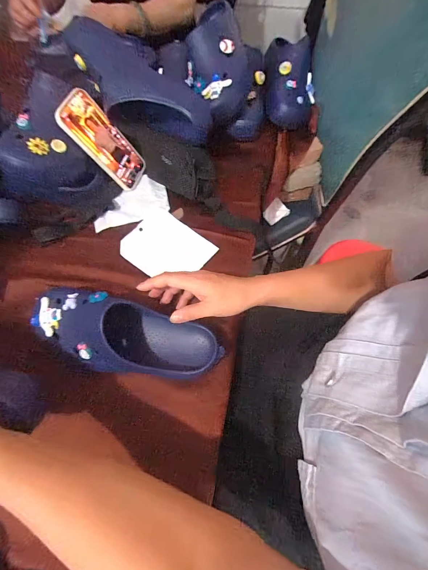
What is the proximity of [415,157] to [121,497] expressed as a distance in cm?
180.8

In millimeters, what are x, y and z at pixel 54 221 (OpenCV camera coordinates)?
(-291, -115, 492)

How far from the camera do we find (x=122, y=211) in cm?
52.0

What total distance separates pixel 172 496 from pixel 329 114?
2.546 feet

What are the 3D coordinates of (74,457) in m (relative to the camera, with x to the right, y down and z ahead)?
(-0.135, 0.169, 0.263)

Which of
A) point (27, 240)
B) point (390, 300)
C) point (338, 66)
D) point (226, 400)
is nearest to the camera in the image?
point (390, 300)

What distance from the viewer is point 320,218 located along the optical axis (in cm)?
73.5

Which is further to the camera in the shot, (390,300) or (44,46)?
(44,46)

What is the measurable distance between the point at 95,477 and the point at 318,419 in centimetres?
21.4

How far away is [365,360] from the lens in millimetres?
251

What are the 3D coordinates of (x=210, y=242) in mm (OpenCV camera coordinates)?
(-7, -76, 484)

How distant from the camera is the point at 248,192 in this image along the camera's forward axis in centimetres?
55.1

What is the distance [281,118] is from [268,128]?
0.036 m

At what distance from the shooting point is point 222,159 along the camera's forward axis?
1.786 ft

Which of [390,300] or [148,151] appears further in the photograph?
[148,151]

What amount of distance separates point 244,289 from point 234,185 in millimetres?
278

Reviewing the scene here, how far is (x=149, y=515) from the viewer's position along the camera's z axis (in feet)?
0.770

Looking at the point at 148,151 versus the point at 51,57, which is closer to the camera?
the point at 148,151

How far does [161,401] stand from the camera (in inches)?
15.50

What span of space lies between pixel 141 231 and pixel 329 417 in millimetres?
412

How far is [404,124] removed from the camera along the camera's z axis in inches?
17.62

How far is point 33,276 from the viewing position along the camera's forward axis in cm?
45.9

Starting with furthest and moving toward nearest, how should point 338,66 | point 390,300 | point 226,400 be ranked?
point 338,66
point 226,400
point 390,300
